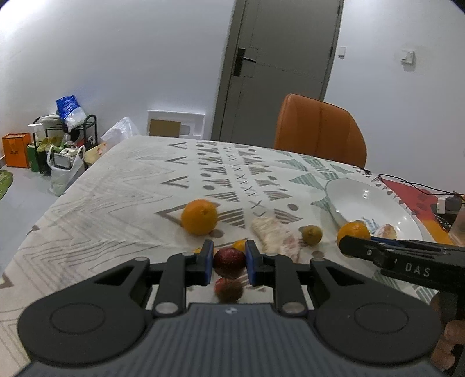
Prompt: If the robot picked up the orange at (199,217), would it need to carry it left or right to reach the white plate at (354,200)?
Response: Right

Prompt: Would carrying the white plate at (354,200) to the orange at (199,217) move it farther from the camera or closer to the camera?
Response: Closer

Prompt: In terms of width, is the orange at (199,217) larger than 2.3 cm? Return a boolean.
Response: True

